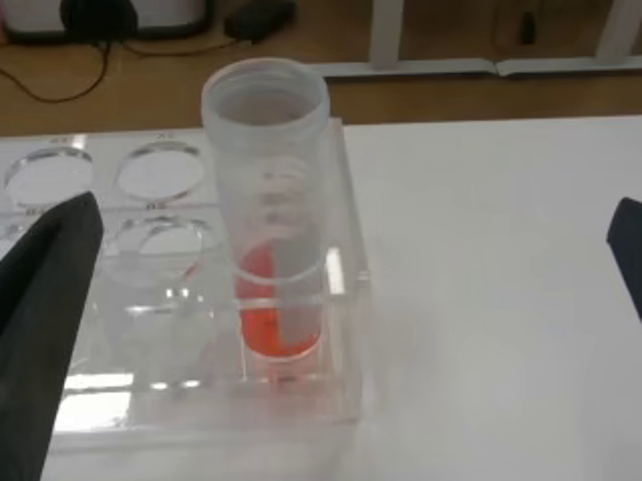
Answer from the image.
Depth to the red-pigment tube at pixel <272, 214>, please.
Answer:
17.1 cm
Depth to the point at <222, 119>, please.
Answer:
14.7 cm
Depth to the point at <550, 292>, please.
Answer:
26.6 cm
